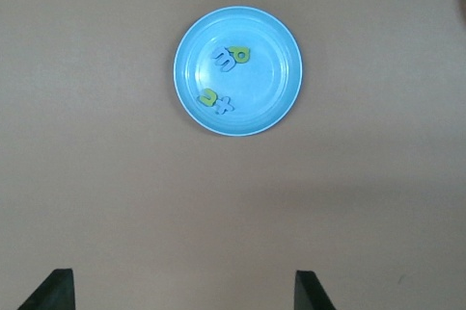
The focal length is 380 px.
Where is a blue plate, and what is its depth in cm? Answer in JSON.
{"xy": [237, 60], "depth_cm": 59.3}
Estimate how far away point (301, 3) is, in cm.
58.9
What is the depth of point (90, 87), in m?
0.609
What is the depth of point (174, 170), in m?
0.625
